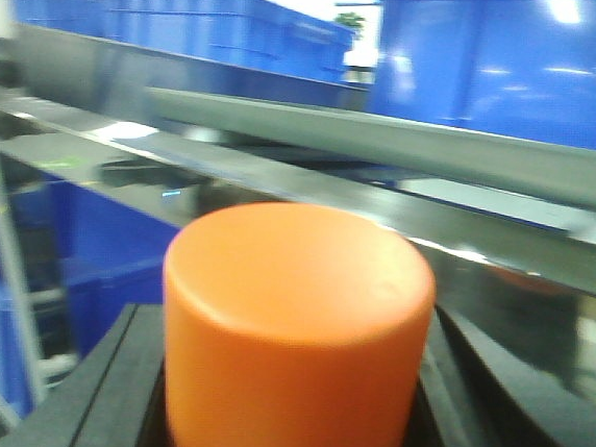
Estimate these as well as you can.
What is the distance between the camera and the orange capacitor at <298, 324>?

2.7 in.

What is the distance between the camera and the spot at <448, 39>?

23.2 in.

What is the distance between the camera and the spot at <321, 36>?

38.2 in.

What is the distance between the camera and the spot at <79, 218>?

38.8 in.

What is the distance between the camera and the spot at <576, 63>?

20.4 in.

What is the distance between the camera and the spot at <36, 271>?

20.1 in.

